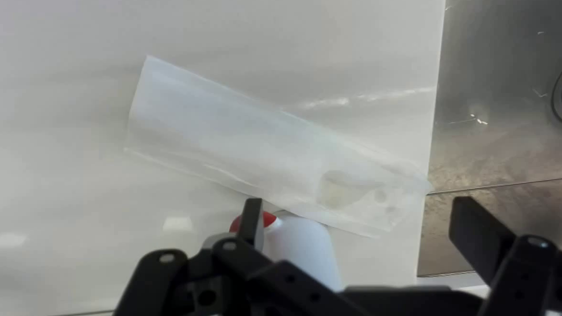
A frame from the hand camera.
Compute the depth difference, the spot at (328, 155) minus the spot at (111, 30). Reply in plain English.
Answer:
Subtracting the depth of the spot at (111, 30) from that of the spot at (328, 155) gives 5 cm.
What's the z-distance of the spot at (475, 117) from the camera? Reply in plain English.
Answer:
The depth of the spot at (475, 117) is 44 cm.
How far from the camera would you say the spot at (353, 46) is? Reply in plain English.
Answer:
The camera sees the spot at (353, 46) at a depth of 23 cm.
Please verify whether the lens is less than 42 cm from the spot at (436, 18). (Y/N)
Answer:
Y
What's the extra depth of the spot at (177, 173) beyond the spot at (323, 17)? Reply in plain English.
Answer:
Relative to the camera, the spot at (177, 173) is deeper than the spot at (323, 17) by 6 cm.
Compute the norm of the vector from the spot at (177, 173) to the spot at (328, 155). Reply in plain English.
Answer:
The spot at (328, 155) lies at a distance from the spot at (177, 173) of about 12 cm.
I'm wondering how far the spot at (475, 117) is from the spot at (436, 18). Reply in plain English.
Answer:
The actual distance between the spot at (436, 18) and the spot at (475, 117) is close to 27 cm.
